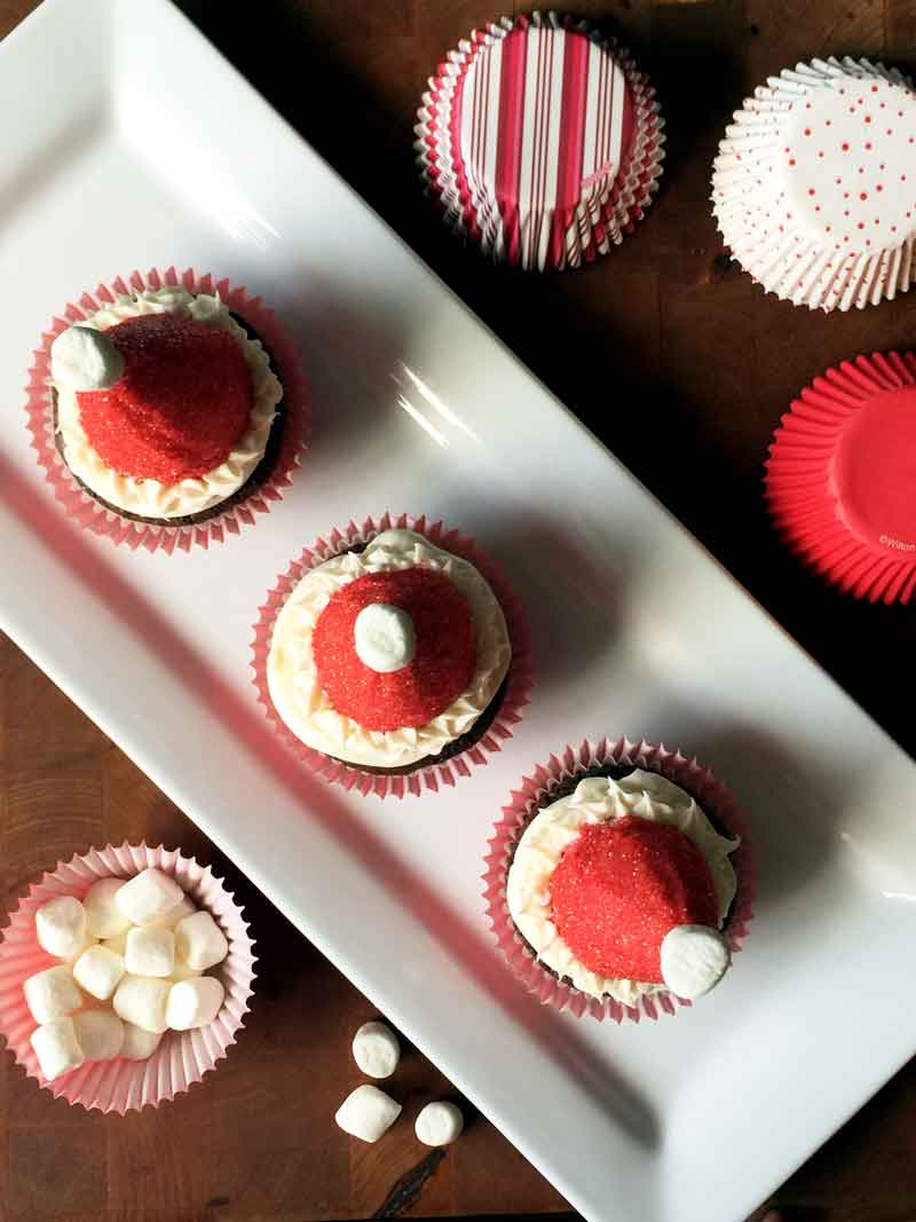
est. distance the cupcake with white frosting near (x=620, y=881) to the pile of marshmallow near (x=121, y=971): 14.8 centimetres
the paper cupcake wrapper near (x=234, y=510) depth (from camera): 46.9 centimetres
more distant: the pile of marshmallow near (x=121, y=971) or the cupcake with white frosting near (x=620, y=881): the pile of marshmallow
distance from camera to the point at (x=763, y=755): 47.9 centimetres
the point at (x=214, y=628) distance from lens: 48.7 centimetres
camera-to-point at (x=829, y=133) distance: 46.4 centimetres
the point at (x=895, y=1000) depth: 47.7 centimetres
